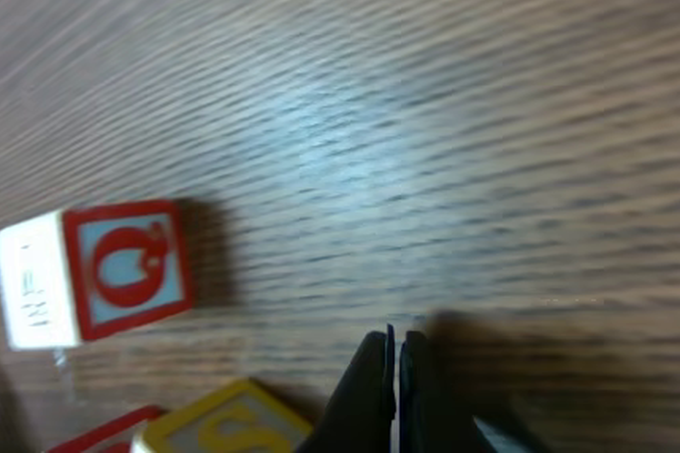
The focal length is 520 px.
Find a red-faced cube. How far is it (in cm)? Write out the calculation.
Location: (92, 271)
Edges: (82, 210), (103, 336)
Apparent size = sqrt((103 - 82)**2 + (336 - 210)**2) = 128 px
Real size ~ 2.8 cm
Depth = focal length * real size / apparent size = 520 * 2.8 / 128 = 11.4 cm
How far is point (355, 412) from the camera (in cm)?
6.4
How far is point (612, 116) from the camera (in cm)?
8.0
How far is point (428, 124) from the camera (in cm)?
9.6
